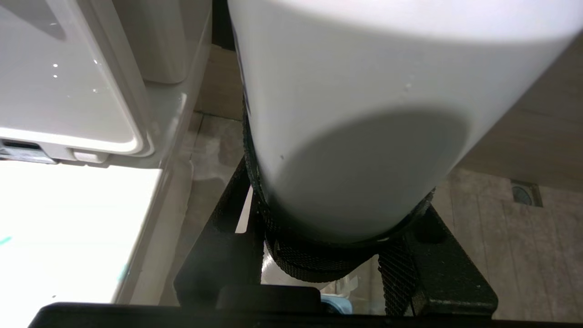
What's the distance from my viewpoint to the spot at pixel [496, 136]? Answer: 0.76 m
What's the distance from my viewpoint to the spot at pixel [67, 293]? Answer: 0.24 m
What's the distance from my viewpoint to the spot at pixel [61, 114]? Answer: 0.22 m
What's the distance from my viewpoint to the spot at pixel [228, 94]? Answer: 0.75 m
